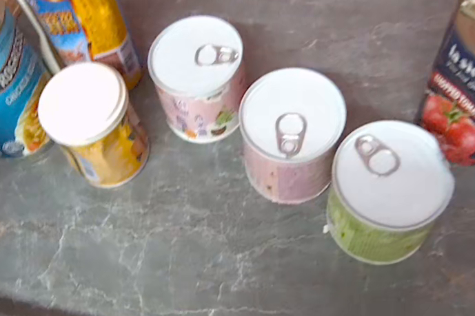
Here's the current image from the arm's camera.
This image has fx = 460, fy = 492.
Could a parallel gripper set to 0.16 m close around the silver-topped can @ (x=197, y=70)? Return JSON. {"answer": true}
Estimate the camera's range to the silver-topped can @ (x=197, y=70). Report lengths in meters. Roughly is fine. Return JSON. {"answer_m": 0.36}
